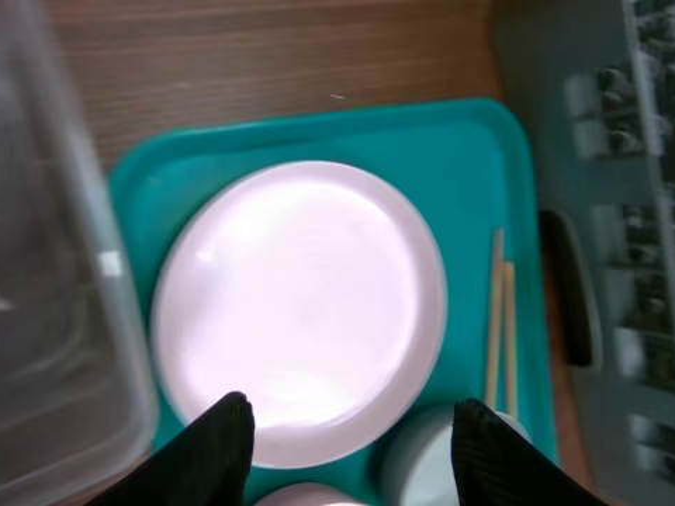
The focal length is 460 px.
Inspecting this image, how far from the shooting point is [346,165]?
27.5 centimetres

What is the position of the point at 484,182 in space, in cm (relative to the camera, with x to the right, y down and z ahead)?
(11.4, -5.5, 34.9)

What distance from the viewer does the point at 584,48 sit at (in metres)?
0.294

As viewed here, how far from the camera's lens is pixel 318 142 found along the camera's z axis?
0.947 ft

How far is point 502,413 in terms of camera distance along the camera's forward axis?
0.371 m

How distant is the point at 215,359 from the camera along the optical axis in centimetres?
26.6

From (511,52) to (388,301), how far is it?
21.0 centimetres

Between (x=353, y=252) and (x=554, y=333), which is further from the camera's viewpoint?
(x=554, y=333)

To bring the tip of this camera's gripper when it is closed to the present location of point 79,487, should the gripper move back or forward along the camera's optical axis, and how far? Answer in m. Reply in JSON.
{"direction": "forward", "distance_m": 0.058}

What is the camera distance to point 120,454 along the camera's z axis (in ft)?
0.519

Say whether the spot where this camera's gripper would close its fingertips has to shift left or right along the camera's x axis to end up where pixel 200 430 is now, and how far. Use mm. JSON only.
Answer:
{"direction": "left", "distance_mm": 25}

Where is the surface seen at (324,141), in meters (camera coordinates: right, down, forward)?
(-0.008, -0.071, 0.290)

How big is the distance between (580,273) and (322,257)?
0.724ft

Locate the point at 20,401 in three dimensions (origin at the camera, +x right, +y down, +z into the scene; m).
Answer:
(-0.157, 0.074, 0.230)

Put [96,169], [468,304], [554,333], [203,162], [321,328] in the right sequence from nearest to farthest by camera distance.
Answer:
[96,169], [203,162], [321,328], [468,304], [554,333]

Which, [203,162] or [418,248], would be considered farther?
[418,248]

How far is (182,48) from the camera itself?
252 millimetres

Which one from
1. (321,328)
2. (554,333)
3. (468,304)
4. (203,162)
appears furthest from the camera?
(554,333)

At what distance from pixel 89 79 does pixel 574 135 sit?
31.2cm

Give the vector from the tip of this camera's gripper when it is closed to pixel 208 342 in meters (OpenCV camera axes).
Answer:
(-0.075, 0.017, 0.167)

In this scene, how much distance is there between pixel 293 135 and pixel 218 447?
0.744 ft

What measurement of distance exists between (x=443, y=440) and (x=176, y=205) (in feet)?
0.745

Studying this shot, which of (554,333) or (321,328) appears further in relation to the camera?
(554,333)

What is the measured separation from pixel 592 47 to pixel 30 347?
14.60 inches

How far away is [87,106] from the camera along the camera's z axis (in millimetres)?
234

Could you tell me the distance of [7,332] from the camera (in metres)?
0.226

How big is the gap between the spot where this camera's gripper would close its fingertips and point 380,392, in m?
0.228
